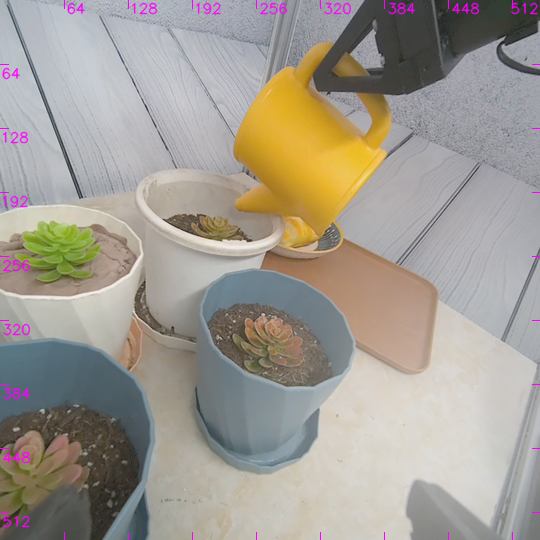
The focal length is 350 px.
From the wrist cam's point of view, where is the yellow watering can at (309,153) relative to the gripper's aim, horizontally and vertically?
6.4cm to the right and 5.7cm up.
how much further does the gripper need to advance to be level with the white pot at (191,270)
26.5cm.
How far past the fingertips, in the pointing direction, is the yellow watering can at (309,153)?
26.3cm.
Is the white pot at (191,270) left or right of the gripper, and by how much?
4.7cm to the left.
